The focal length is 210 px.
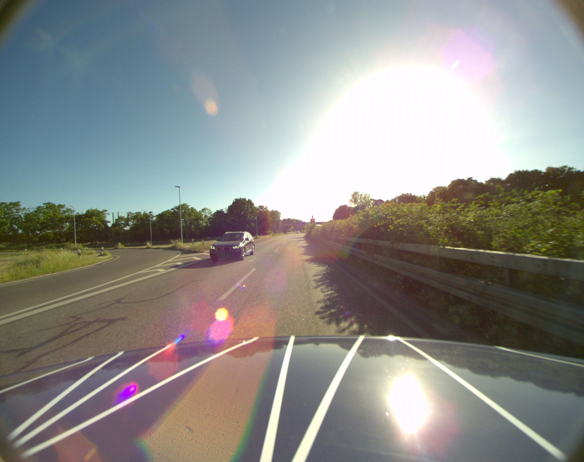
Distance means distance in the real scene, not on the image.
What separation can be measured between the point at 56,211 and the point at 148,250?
4981 cm

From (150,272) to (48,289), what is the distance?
9.82ft

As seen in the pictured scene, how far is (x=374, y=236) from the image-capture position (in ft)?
22.9

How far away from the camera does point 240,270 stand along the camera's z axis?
9.12 meters

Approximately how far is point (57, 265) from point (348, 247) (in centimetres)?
1645

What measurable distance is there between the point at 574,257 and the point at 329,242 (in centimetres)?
1250

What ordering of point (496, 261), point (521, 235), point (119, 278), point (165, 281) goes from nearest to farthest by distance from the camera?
1. point (496, 261)
2. point (521, 235)
3. point (165, 281)
4. point (119, 278)

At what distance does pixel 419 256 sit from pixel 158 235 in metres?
84.1

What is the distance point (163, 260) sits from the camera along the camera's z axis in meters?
13.7

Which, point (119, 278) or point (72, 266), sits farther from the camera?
point (72, 266)

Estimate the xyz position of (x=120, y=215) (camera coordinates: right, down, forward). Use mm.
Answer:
(-50979, -5169, 60709)

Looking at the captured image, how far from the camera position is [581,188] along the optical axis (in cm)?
5880

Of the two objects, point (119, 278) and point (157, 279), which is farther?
point (119, 278)

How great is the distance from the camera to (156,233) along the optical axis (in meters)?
71.7

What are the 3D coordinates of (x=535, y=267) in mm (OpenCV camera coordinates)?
(3442, 482, 2916)

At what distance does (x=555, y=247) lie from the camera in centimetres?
262

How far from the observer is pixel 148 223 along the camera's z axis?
2424 inches

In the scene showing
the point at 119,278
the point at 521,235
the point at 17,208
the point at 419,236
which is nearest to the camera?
the point at 521,235

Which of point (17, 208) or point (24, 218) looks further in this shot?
point (17, 208)

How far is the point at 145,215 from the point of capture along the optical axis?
64.1 meters

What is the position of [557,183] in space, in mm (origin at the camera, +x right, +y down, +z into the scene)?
(83343, -15820, 64748)

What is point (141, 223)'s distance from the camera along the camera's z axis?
198ft

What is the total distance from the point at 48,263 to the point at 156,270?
23.8ft
